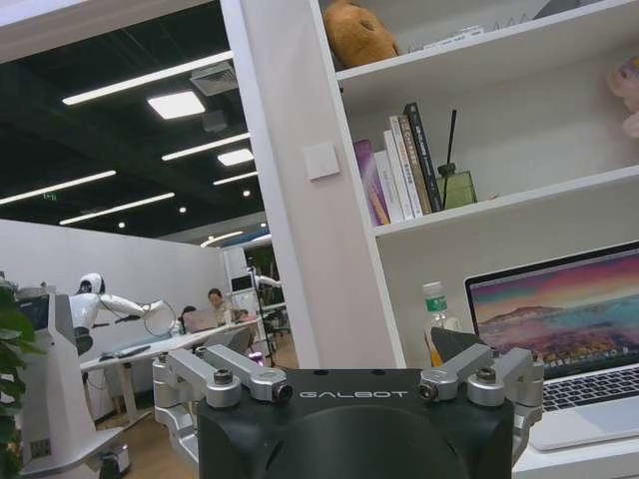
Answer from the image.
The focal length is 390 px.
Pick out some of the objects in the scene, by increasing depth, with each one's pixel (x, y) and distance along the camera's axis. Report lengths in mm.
silver laptop: [579, 312]; 651 mm
plastic bottle: [438, 315]; 811 mm
brown plush toy: [356, 37]; 844 mm
book: [418, 177]; 866 mm
book: [411, 111]; 871 mm
book: [403, 159]; 871 mm
book: [390, 147]; 875 mm
book: [389, 191]; 877 mm
book: [371, 184]; 883 mm
white humanoid robot: [91, 297]; 2807 mm
white desk: [157, 348]; 3347 mm

